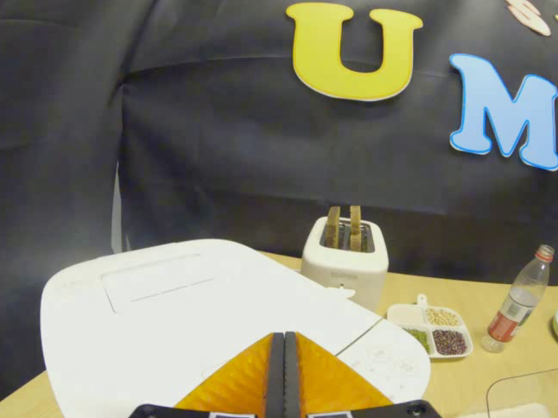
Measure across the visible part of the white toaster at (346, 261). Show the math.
Real size ≈ 13.3 cm
Edge pixels: (303, 251), (386, 270)
Apparent size = √((386 - 303)² + (270 - 251)²) = 85 px
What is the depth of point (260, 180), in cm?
70.5
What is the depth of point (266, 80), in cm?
61.5
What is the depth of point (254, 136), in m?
0.667
